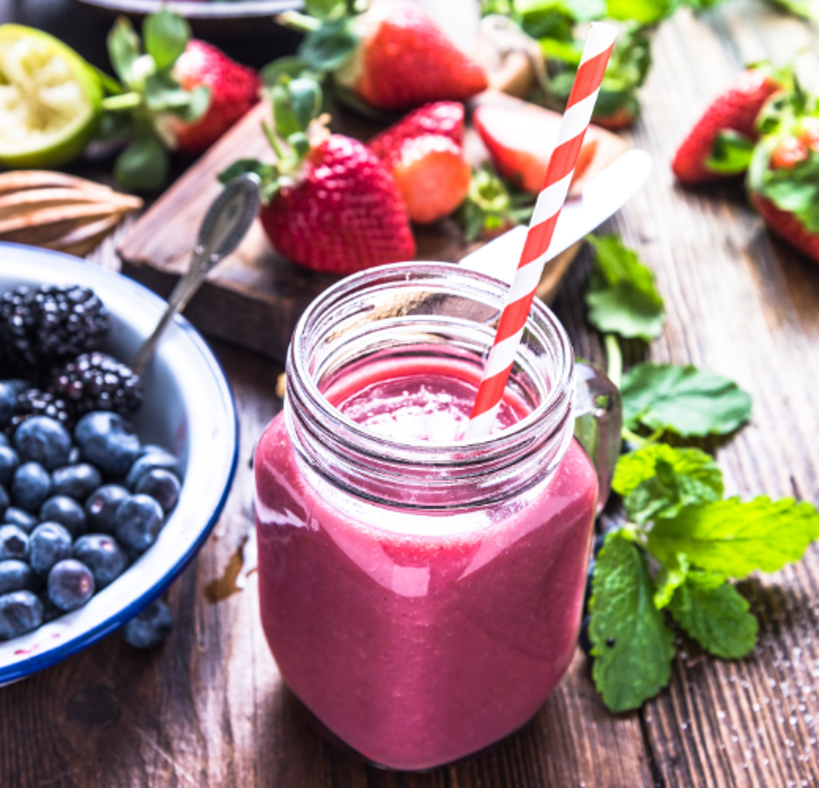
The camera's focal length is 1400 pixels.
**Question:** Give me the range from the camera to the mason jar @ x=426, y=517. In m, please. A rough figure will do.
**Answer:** The camera is 0.33 m from the mason jar @ x=426, y=517.

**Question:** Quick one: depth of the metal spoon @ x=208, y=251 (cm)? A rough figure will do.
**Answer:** Depth: 46 cm.

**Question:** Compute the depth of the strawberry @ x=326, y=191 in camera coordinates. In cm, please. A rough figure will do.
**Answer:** Its depth is about 47 cm.

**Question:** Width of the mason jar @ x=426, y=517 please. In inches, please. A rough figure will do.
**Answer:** Looks like 3 in.

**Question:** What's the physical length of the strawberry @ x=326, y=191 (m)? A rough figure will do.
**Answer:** 0.07 m.

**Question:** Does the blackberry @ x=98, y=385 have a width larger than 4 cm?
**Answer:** No

